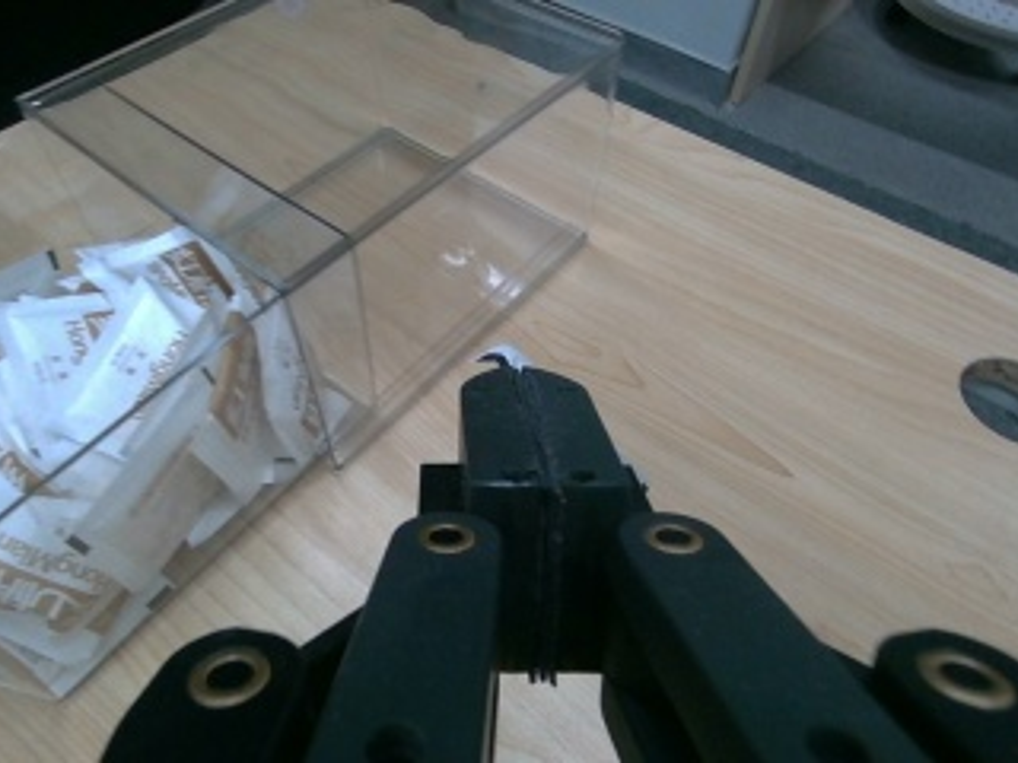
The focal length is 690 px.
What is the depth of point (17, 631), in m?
0.21
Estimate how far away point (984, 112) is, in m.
1.41
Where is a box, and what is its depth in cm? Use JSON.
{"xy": [297, 233], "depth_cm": 23.0}
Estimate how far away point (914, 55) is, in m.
1.54
